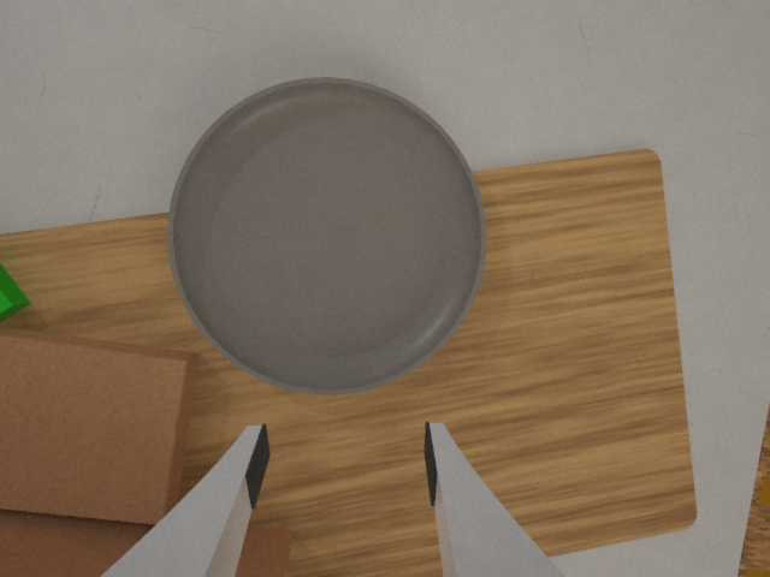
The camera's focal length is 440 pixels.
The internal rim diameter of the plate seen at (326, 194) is 155 mm.
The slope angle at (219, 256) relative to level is 1 deg.
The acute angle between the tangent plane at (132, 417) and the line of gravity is 90 deg.
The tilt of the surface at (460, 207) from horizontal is 31 deg.
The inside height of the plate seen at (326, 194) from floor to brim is 14 mm.
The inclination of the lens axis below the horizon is 84 deg.
